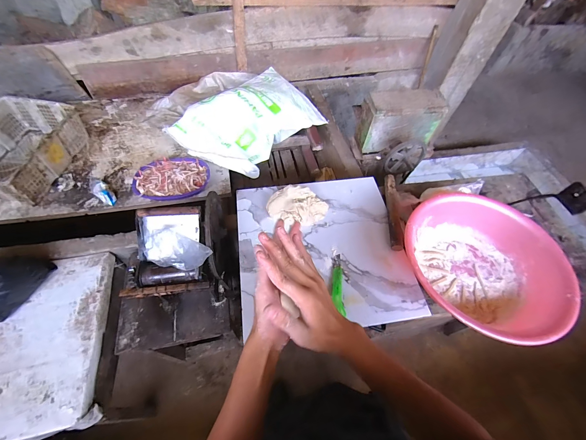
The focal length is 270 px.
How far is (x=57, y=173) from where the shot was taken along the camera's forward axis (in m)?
1.160

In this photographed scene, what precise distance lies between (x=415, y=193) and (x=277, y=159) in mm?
842

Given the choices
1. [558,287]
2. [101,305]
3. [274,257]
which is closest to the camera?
[274,257]

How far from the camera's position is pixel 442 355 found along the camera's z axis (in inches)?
58.69

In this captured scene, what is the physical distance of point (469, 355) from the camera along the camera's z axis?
142.5 cm

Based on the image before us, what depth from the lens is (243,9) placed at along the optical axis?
1.365 metres

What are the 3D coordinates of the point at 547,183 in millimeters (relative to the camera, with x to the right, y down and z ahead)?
(2053, -292, 2142)

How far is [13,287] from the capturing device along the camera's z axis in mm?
838

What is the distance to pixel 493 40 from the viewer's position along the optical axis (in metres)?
1.627

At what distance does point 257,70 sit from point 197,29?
1.223 ft

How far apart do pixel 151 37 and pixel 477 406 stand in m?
2.619

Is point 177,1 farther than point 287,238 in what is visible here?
Yes

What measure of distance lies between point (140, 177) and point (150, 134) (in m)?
0.370

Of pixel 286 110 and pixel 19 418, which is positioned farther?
pixel 286 110

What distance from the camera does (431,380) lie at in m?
1.502

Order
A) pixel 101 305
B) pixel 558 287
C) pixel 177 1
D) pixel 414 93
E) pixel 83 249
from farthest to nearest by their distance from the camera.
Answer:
pixel 177 1, pixel 414 93, pixel 83 249, pixel 101 305, pixel 558 287

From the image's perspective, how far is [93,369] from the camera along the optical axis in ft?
2.642

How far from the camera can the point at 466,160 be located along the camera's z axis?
2142 millimetres

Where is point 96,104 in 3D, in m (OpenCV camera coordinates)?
(-1.087, -0.634, 1.464)

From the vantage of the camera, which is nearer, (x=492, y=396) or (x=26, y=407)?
(x=26, y=407)

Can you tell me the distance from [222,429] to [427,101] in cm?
134.5

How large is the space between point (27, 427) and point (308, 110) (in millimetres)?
1529

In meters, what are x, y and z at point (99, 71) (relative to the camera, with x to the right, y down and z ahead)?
(-1.020, -0.782, 1.398)
